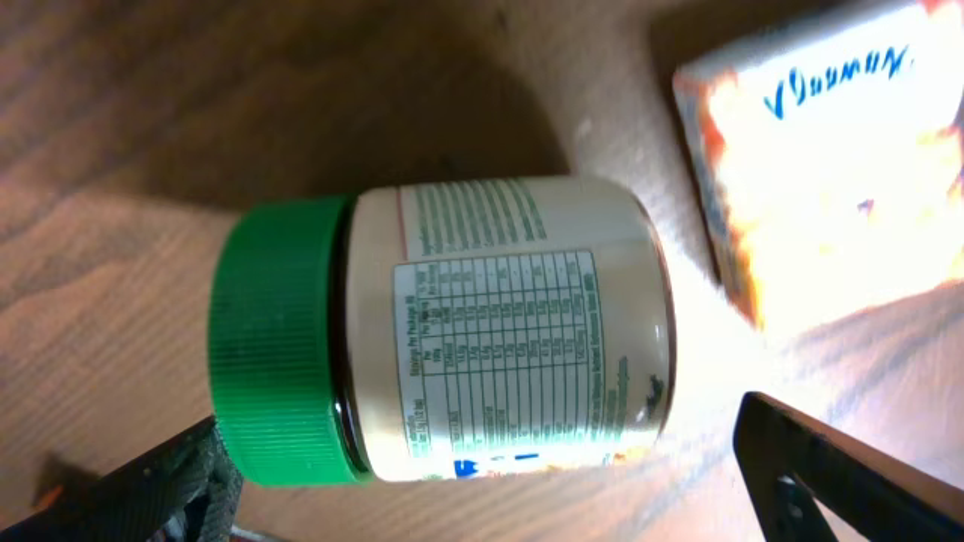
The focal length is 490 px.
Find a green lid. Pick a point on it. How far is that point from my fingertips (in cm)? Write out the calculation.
Where the fingertips would meet: at (476, 448), depth ≈ 9.5 cm
Green lid: at (273, 386), depth ≈ 8.6 cm
Ahead = object depth - fingertip depth = 8.6 - 9.5 = -0.9 cm
Right of the fingertips ≈ -3.6 cm
Down from the fingertips ≈ -1.4 cm
Straight-line distance = √(ahead² + right² + down²) = √((-0.9)² + (-3.6)² + (-1.4)²) = 4.0 cm
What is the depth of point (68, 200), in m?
0.136
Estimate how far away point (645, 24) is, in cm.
12.4
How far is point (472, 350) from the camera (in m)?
0.088
